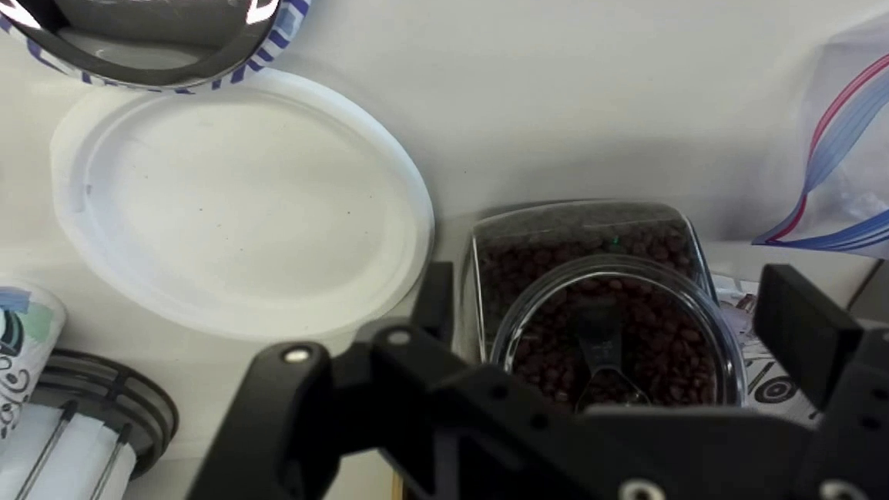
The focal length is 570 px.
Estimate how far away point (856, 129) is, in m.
0.304
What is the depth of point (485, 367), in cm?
9.8
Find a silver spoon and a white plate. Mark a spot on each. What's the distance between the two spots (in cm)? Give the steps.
Silver spoon: at (602, 352), depth ≈ 29.9 cm
White plate: at (246, 199), depth ≈ 36.6 cm
Gap in the image plane ≈ 23.3 cm
Depth gap = 36.6 − 29.9 = 6.7 cm
Straight-line distance = √(gap in the image plane² + depth gap²) = √(23.3² + 6.7²) = 24.2 cm
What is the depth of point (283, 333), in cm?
42.5
